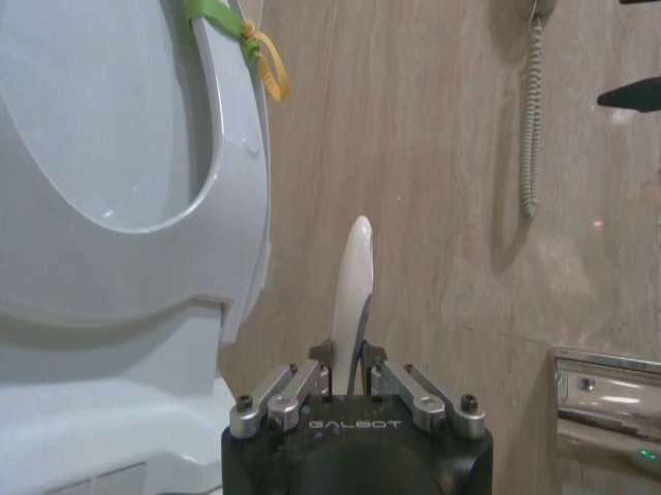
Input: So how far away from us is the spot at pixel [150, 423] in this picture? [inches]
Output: around 13 inches
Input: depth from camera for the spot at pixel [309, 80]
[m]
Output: around 0.86 meters
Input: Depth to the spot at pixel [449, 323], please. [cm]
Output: around 62 centimeters
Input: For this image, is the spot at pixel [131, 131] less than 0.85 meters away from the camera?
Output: yes
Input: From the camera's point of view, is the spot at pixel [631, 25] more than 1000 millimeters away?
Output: no
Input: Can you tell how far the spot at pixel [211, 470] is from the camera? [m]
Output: around 0.34 meters
